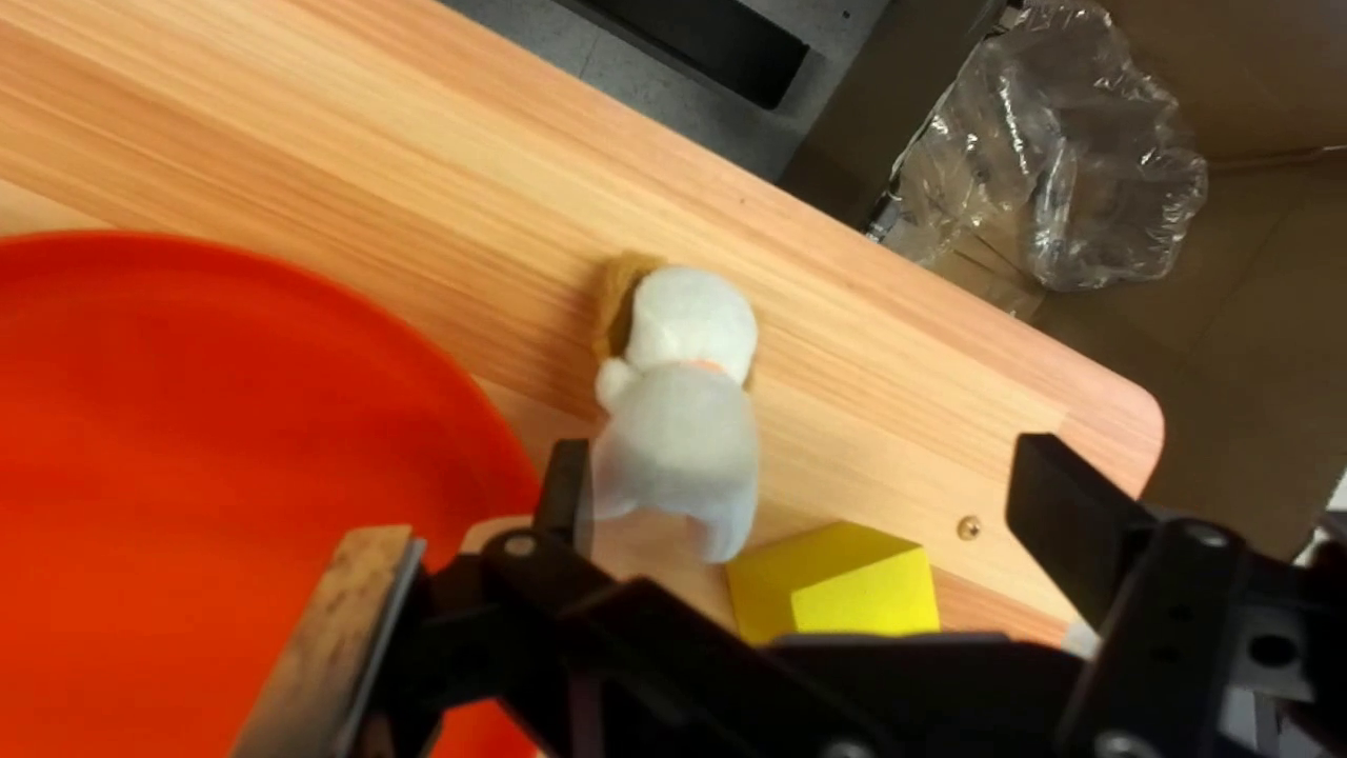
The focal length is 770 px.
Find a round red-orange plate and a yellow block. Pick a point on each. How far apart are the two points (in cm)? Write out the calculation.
Round red-orange plate: at (212, 401), depth: about 18.0 cm
Yellow block: at (841, 591), depth: about 19.9 cm
Difference in the image plane: about 15.9 cm
Depth difference = 19.9 - 18.0 = 1.9 cm
Straight-line distance = sqrt(difference in the image plane^2 + depth difference^2) = sqrt(15.9^2 + 1.9^2) = 16.0 cm
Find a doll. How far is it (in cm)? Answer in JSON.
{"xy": [684, 422], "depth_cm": 16.2}
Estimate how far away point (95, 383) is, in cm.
17.4
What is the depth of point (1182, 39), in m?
0.64
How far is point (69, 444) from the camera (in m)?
0.17
